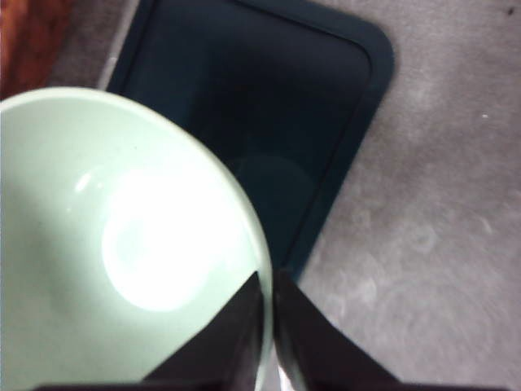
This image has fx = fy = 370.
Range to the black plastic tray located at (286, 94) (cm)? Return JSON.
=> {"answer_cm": 21.2}
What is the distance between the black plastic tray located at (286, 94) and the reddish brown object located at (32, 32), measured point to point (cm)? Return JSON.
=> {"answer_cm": 15.7}
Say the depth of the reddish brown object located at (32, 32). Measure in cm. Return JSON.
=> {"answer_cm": 22.1}
